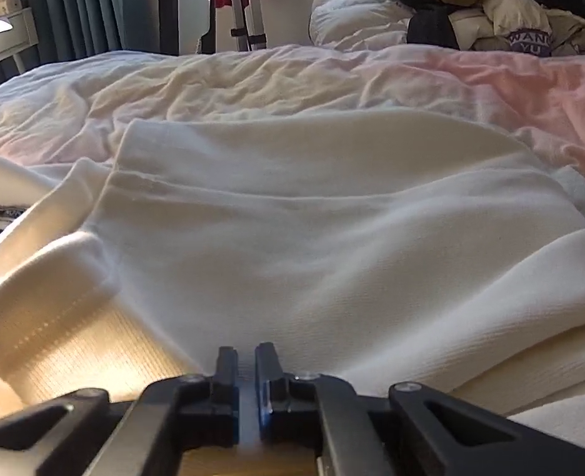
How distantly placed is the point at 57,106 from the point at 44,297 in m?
0.45

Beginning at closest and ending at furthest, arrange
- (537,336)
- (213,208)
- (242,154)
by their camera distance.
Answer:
(537,336)
(213,208)
(242,154)

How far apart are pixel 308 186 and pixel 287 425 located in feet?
0.61

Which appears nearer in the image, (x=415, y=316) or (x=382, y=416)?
(x=382, y=416)

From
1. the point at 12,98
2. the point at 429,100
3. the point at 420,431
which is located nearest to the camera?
the point at 420,431

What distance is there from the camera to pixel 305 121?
0.30m

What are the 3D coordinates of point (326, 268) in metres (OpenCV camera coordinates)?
(0.014, 0.012, 0.186)

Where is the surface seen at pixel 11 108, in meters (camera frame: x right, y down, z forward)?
(-0.351, -0.168, 0.498)

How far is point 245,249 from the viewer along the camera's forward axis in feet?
0.64

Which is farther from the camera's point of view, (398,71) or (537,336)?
(398,71)

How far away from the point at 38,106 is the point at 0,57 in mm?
1237

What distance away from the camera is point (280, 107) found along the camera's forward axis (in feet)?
1.52

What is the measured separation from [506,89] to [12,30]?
1.69m

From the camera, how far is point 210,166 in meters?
0.27

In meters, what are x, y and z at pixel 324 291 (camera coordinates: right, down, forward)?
(0.012, 0.020, 0.175)

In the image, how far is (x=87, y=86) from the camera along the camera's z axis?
20.67 inches

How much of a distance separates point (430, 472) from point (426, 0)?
4.104ft

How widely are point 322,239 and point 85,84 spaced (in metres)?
0.47

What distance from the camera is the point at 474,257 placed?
7.65 inches

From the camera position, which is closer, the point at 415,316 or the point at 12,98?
the point at 415,316

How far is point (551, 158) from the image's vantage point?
35.9 cm

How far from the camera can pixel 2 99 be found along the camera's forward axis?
0.54 m

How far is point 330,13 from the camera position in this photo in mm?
1105
